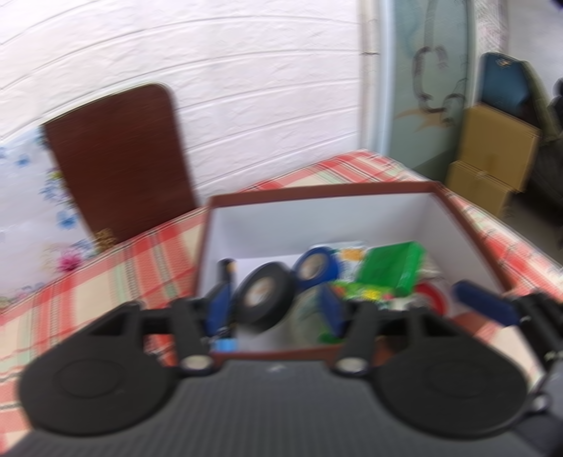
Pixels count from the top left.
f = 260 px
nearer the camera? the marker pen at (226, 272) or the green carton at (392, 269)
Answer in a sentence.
Of the marker pen at (226, 272) and the green carton at (392, 269), the camera is closer to the green carton.
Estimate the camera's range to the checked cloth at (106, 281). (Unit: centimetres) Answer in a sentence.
The picture puts the checked cloth at (106, 281) at a depth of 31.9cm.
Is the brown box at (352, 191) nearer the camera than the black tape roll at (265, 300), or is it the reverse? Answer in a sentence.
Of the two, the brown box at (352, 191) and the black tape roll at (265, 300), the one nearest the camera is the black tape roll.
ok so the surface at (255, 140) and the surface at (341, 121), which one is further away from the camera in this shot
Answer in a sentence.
Of the pair the surface at (255, 140) and the surface at (341, 121), the one farther out is the surface at (341, 121).
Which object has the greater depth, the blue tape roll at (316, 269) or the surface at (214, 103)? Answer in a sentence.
Of the blue tape roll at (316, 269) and the surface at (214, 103), the one sitting further away is the surface at (214, 103).
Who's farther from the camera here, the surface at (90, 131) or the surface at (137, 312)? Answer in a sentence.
From the camera's viewpoint, the farther of the surface at (90, 131) and the surface at (137, 312) is the surface at (90, 131).
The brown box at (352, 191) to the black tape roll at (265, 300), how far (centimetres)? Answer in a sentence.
The black tape roll at (265, 300) lies at a distance from the brown box at (352, 191) of about 15.3cm.
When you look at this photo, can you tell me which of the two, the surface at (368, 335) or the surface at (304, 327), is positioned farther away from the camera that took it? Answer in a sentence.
Between the surface at (368, 335) and the surface at (304, 327), the one lying at greater depth is the surface at (304, 327).
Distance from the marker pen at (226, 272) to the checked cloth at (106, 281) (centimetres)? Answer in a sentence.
The checked cloth at (106, 281) and the marker pen at (226, 272) sit about 19.8cm from each other.
